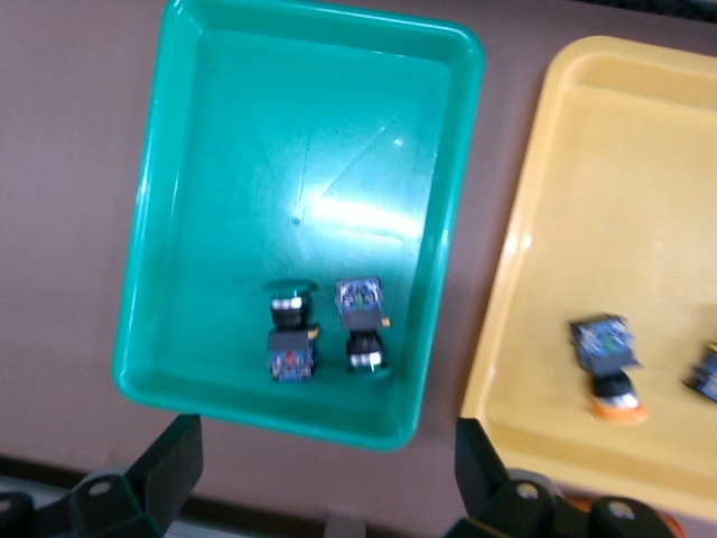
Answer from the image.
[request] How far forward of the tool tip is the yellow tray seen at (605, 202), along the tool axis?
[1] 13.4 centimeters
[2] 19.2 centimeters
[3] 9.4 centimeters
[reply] 2
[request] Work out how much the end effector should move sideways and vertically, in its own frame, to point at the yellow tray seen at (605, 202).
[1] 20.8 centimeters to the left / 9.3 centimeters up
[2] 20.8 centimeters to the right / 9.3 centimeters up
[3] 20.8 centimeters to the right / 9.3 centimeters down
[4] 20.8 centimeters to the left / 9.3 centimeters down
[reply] 2
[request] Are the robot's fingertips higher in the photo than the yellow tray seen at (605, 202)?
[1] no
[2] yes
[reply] 1
